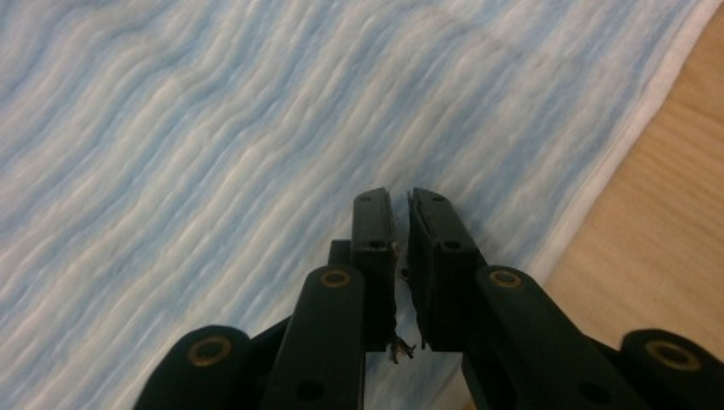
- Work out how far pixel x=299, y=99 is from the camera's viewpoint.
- about 13.2 cm
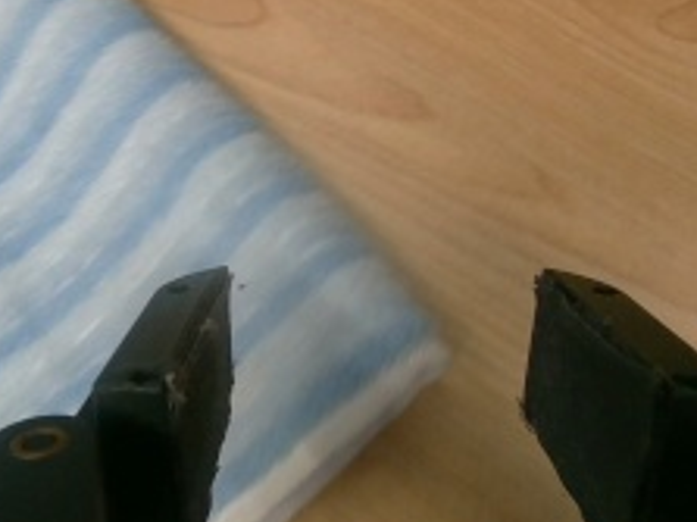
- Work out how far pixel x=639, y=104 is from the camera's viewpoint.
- about 16.8 cm
